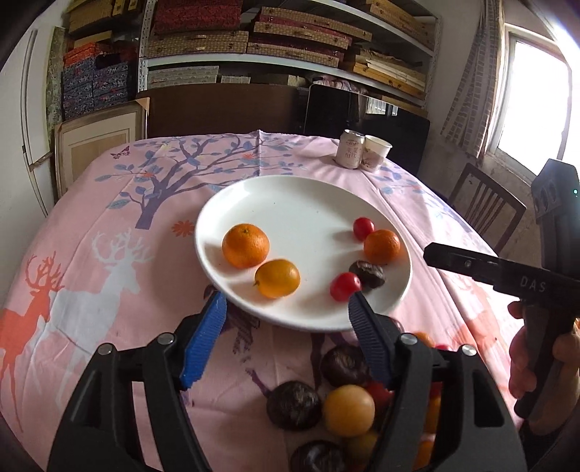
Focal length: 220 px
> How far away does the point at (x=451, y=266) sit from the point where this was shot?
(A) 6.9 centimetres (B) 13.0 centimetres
(B) 13.0 centimetres
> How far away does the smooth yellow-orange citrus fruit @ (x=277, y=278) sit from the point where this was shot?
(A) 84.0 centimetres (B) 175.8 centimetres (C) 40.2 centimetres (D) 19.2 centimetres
(D) 19.2 centimetres
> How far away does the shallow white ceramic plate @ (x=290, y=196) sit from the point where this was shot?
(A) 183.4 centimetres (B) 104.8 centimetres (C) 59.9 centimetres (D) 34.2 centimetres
(D) 34.2 centimetres
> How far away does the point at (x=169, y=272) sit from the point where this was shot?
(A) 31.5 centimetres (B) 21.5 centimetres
(B) 21.5 centimetres
